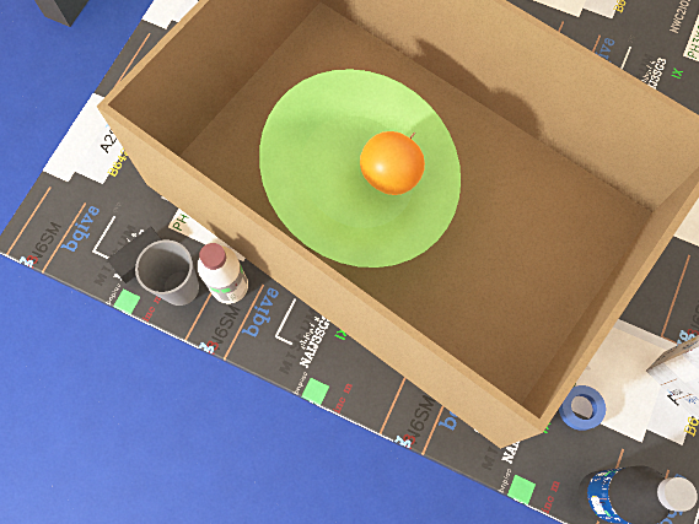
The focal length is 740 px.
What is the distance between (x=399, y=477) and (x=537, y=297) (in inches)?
29.69

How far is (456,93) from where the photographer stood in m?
1.09

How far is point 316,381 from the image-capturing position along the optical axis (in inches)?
38.08

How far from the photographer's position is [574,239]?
1.02 metres

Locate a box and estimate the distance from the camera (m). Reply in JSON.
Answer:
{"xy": [130, 253], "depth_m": 0.993}

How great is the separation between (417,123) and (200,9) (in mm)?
305

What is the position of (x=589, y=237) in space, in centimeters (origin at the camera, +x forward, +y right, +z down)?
(102.3, 32.8, -3.4)

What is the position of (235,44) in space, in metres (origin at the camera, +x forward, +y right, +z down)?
(1.005, -0.155, -0.295)

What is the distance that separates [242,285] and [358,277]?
6.13 inches

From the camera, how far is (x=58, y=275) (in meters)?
1.01

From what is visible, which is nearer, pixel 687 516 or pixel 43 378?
pixel 687 516

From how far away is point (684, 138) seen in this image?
2.846ft

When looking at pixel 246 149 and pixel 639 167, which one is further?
pixel 246 149

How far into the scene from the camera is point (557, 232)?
1.02 m

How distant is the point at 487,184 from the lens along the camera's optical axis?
104.8 cm

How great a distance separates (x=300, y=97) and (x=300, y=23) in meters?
0.26

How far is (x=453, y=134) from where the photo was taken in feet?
3.52

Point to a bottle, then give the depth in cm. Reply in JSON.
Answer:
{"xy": [634, 496], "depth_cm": 76.4}

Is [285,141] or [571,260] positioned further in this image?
[571,260]
